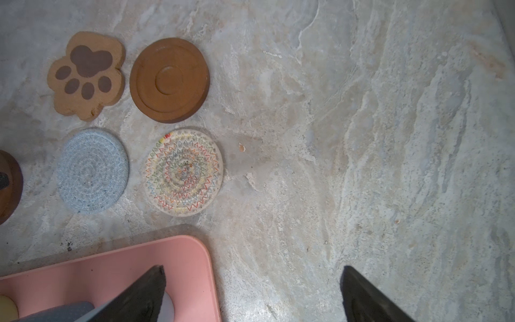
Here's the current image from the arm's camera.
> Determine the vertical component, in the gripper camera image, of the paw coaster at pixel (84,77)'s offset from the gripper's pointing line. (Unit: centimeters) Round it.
Just 9 cm up.
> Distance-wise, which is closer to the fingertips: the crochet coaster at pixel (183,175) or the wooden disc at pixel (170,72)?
That's the crochet coaster.
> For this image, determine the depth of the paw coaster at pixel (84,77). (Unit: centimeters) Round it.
About 26 cm.
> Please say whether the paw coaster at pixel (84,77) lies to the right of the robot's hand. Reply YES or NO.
NO
